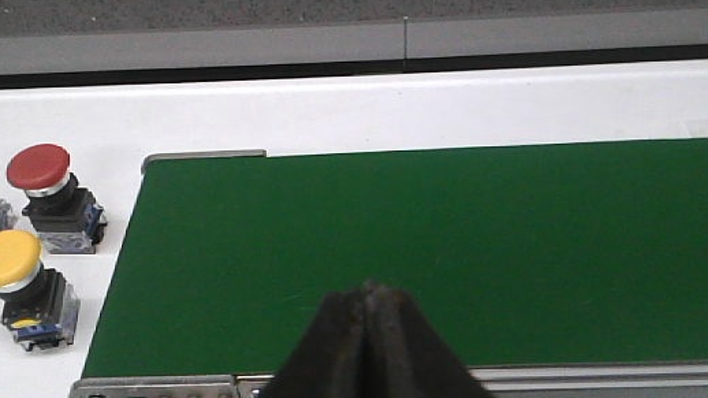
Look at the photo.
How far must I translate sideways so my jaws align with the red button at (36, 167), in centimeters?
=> 19.5 centimeters left
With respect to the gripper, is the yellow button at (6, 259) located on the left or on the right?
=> left
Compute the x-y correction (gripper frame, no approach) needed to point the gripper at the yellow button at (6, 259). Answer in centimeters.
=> 18.9 centimeters left, then 9.5 centimeters down
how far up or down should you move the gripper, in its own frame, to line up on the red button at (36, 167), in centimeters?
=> 6.5 centimeters down
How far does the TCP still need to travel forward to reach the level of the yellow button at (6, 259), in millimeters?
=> 236 millimeters
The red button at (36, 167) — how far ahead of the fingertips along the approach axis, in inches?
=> 11.8 inches
